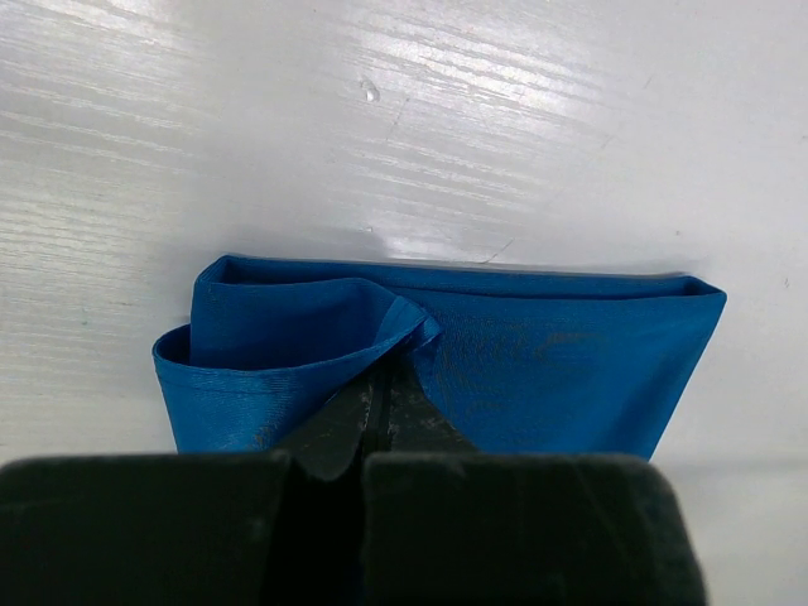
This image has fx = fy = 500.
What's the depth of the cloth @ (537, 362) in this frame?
about 17.0 cm

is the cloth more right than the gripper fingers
yes

